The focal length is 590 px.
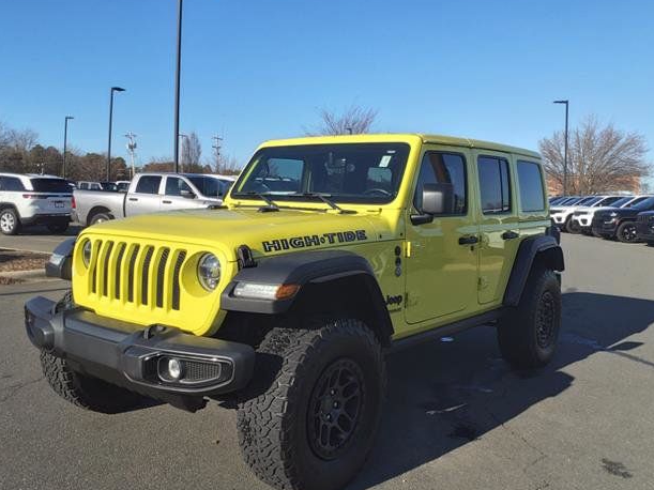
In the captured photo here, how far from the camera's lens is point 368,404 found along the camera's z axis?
3.35 meters

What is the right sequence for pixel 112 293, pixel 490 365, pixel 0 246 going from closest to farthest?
1. pixel 112 293
2. pixel 490 365
3. pixel 0 246

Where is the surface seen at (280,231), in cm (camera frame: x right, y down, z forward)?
(-25, -7, 317)

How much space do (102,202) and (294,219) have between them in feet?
41.5

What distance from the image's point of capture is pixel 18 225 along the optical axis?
15905 millimetres

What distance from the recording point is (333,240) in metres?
3.33

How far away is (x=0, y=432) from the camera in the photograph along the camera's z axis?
3781mm

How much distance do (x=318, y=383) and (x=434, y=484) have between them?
95 cm

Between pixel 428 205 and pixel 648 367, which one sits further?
pixel 648 367

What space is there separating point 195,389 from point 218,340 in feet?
0.83

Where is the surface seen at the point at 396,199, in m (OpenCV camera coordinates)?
(0.45, -0.30, 3.80)

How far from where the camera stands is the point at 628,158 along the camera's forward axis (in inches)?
1832

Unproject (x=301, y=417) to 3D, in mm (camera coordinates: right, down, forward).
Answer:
(-126, 850, 2885)

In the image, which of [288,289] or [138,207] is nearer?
[288,289]

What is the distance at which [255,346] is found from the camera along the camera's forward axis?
10.2 feet

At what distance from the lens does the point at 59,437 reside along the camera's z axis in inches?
147

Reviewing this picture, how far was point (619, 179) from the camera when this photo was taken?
158 ft

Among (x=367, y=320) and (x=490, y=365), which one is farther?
(x=490, y=365)

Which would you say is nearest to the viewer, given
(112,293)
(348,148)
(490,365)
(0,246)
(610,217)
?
(112,293)

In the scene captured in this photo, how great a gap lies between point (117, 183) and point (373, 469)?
2626 centimetres

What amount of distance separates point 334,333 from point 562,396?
268 centimetres

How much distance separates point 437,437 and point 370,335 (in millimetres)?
1114

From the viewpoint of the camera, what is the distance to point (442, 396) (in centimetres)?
472
